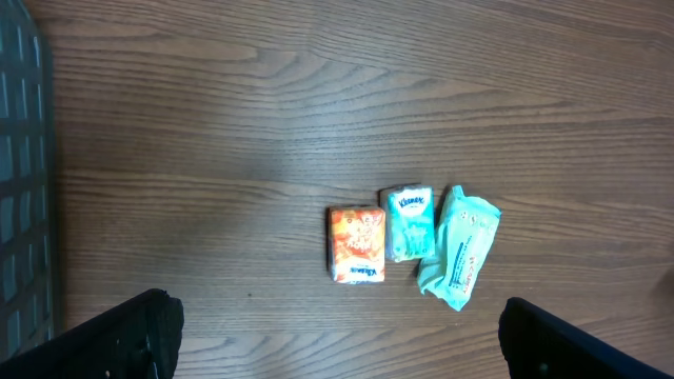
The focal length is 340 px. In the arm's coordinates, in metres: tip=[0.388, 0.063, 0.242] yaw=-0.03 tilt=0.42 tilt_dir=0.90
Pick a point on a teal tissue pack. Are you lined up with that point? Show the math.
Teal tissue pack: at (405, 200)
Spot straight below the gripper: (272, 193)
Offset right in the image ≈ 0.128 m
Offset up in the image ≈ -0.006 m
Image right, in the arm's axes = (cos(yaw), sin(yaw)) = (cos(-0.03), sin(-0.03)) = (1.000, -0.030)
Image up, in the arm's axes = (-sin(yaw), cos(yaw)) = (0.030, 1.000)
Move = offset right × image right + offset up × image up = 0.128 × (1.000, -0.030) + (-0.006) × (0.030, 1.000) = (0.128, -0.010) m
New position = tip + move = (0.388, 0.063) + (0.128, -0.010) = (0.516, 0.053) m
Length of the move = √(0.128² + (-0.010)²) = 0.128 m
Lined up (within 0.02 m)? 0.128 ≥ 0.02, so no
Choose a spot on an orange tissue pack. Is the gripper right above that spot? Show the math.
Orange tissue pack: at (356, 224)
Spot straight below the gripper: (272, 193)
Offset right in the image ≈ 0.077 m
Offset up in the image ≈ -0.028 m
Image right, in the arm's axes = (cos(yaw), sin(yaw)) = (cos(-0.03), sin(-0.03)) = (1.000, -0.030)
Image up, in the arm's axes = (-sin(yaw), cos(yaw)) = (0.030, 1.000)
Move = offset right × image right + offset up × image up = 0.077 × (1.000, -0.030) + (-0.028) × (0.030, 1.000) = (0.076, -0.030) m
New position = tip + move = (0.388, 0.063) + (0.076, -0.030) = (0.464, 0.033) m
Length of the move = √(0.076² + (-0.030)²) = 0.082 m
Lined up (within 0.02 m)? 0.082 ≥ 0.02, so no
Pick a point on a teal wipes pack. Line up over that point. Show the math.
Teal wipes pack: at (469, 217)
Spot straight below the gripper: (272, 193)
Offset right in the image ≈ 0.207 m
Offset up in the image ≈ -0.028 m
Image right, in the arm's axes = (cos(yaw), sin(yaw)) = (cos(-0.03), sin(-0.03)) = (1.000, -0.030)
Image up, in the arm's axes = (-sin(yaw), cos(yaw)) = (0.030, 1.000)
Move = offset right × image right + offset up × image up = 0.207 × (1.000, -0.030) + (-0.028) × (0.030, 1.000) = (0.206, -0.034) m
New position = tip + move = (0.388, 0.063) + (0.206, -0.034) = (0.594, 0.029) m
Length of the move = √(0.206² + (-0.034)²) = 0.209 m
Lined up before the move (within 0.02 m)? 0.209 ≥ 0.02, so no
